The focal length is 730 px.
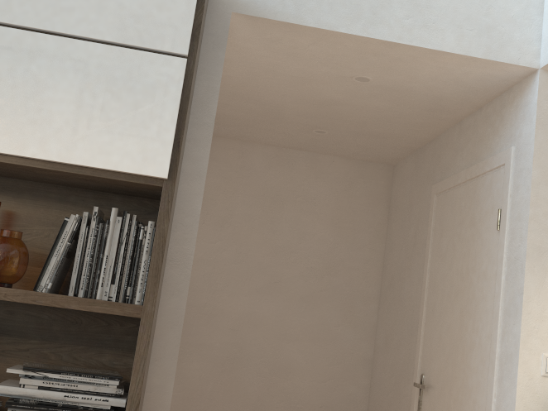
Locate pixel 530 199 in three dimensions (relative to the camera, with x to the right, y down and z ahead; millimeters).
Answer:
(957, -22, 2713)

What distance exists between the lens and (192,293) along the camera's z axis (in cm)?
449

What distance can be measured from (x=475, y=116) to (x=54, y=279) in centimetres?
208

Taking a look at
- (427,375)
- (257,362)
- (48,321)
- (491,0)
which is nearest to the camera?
(48,321)

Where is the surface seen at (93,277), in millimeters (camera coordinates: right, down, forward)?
(-550, 219, 2262)

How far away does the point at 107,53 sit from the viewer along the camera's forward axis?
7.35 ft

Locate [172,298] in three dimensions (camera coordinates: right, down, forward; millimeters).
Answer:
(-342, 313, 2505)

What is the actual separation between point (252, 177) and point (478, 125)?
1680 millimetres

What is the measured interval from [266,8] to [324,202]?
83.9 inches

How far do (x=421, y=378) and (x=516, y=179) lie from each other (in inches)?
48.1

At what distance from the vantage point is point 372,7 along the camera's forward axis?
108 inches

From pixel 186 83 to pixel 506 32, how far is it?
1311 mm

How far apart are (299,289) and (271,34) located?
2117 millimetres

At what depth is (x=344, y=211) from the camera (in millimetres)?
4673

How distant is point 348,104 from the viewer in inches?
141

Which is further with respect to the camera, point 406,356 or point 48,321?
point 406,356

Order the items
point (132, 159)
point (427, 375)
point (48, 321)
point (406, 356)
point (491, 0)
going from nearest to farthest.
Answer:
point (132, 159) < point (48, 321) < point (491, 0) < point (427, 375) < point (406, 356)

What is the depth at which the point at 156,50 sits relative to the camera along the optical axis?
89.4 inches

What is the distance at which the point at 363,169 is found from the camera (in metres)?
4.73

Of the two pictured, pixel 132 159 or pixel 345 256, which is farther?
pixel 345 256

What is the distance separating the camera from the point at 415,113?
3577mm

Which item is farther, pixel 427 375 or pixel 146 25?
pixel 427 375

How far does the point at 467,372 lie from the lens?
3.07 m
